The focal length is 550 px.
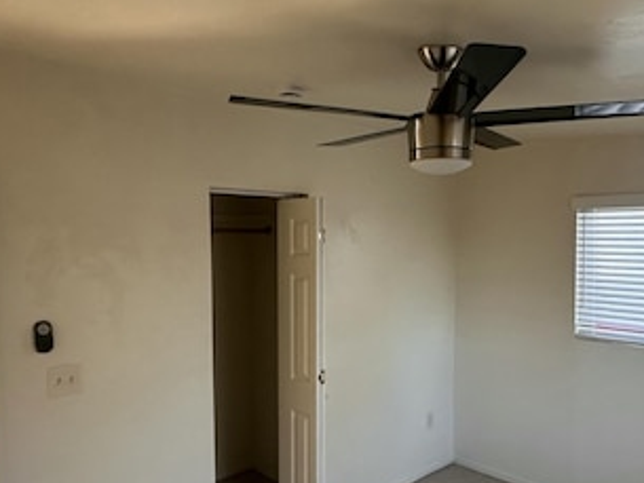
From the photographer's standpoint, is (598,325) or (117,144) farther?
(598,325)

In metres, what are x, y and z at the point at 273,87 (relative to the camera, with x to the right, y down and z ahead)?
(-0.20, -0.69, 2.57)

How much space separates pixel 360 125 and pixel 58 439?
91.1 inches

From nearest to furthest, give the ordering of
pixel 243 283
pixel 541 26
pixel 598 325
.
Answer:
pixel 541 26
pixel 598 325
pixel 243 283

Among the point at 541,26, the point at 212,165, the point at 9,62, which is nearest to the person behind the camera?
the point at 541,26

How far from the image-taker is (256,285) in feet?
15.0

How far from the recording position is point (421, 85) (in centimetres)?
237

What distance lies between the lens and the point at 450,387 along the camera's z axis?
435 cm

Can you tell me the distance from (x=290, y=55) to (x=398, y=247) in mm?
2077

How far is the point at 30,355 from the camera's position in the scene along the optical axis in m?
2.43

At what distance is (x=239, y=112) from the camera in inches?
119

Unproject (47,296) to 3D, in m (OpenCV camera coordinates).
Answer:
(-1.15, 0.24, 2.48)

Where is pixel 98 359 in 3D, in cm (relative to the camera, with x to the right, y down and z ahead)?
(-100, 55, 261)

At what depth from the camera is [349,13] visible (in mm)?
1629

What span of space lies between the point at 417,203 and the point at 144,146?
2.01 metres

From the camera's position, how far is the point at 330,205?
3.51 meters

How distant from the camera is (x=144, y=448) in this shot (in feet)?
9.01

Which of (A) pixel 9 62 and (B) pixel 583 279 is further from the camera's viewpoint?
(B) pixel 583 279

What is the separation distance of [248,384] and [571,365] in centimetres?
256

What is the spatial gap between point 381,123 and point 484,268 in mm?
1542

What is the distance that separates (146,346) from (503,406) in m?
2.69

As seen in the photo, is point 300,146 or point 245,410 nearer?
point 300,146

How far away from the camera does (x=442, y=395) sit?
4.28 meters
